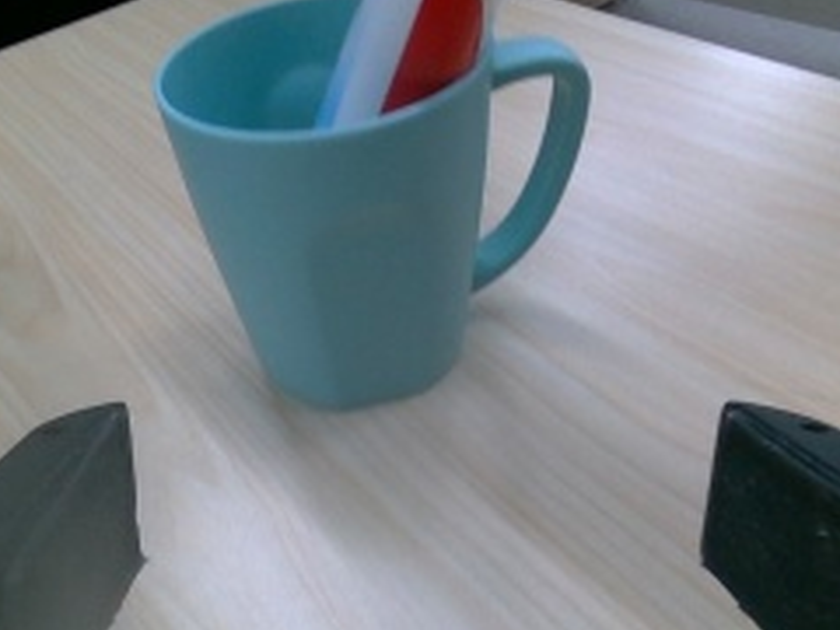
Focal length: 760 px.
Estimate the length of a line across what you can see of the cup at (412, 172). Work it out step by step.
Physical span ≈ 11.3 cm
Opposite edges: (210, 244), (586, 112)
Span in pixels = sqrt((586 - 210)^2 + (244 - 112)^2) = 398 px
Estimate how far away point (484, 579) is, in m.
0.200
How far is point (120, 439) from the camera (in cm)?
9.4
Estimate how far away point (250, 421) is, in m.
0.248
